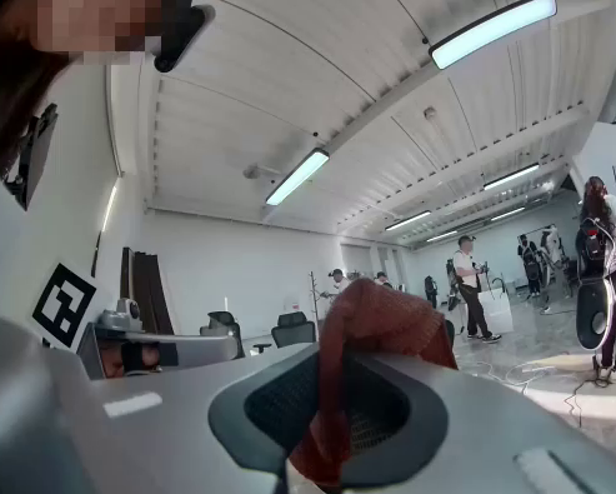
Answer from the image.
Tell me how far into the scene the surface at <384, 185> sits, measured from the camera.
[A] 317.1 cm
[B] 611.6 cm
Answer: A
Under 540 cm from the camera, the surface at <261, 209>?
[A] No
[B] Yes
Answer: B
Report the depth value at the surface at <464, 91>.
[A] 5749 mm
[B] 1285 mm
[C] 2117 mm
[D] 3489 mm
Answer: B
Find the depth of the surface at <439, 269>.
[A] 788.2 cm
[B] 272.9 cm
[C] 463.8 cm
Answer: C
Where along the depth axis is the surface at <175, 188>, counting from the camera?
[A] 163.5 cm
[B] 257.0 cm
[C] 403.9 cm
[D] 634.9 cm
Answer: B
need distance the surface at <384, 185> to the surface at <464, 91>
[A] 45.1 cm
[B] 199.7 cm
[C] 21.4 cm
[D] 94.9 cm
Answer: B
